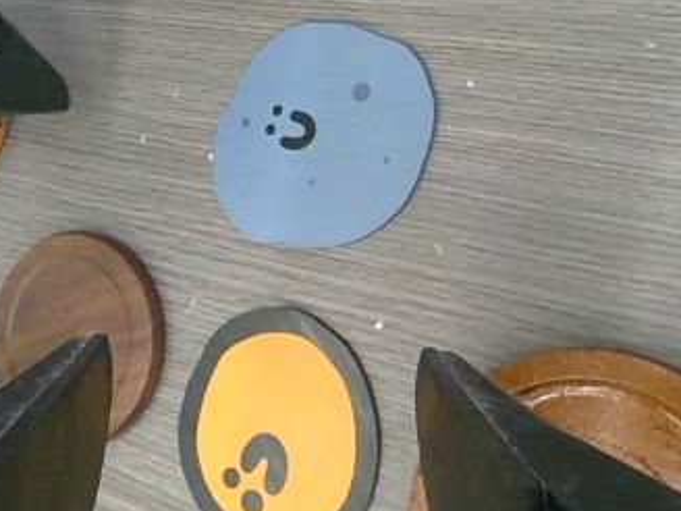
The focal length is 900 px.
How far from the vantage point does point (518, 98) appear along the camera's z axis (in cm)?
29.5

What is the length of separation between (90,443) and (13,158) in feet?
0.945

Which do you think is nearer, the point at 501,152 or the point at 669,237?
the point at 669,237

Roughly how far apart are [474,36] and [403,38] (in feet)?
0.082

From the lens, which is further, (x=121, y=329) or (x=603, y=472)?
(x=121, y=329)

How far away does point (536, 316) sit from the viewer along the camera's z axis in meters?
0.288

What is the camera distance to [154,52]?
0.362 m

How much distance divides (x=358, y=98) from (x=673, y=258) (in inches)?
4.61

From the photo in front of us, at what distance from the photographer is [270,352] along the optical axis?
325 mm

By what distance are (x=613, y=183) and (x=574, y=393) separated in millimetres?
65

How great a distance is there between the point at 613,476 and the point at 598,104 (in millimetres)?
210

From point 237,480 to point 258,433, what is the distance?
0.020m

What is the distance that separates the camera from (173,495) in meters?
0.343

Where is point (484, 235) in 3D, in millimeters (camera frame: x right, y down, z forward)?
(46, -6, 297)

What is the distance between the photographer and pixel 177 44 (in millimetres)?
356

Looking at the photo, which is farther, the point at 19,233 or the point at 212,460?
the point at 19,233

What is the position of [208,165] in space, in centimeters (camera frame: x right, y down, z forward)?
(-5.2, -3.5, 34.6)

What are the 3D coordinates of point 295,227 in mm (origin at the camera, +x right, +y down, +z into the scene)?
(-17, -10, 325)

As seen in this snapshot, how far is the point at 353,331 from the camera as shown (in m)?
0.315

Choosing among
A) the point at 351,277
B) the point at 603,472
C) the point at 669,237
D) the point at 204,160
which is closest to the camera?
the point at 603,472

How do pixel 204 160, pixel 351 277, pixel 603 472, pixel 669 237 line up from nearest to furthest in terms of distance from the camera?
pixel 603 472, pixel 669 237, pixel 351 277, pixel 204 160

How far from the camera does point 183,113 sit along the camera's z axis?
35.3 cm

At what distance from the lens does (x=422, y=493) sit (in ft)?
0.949
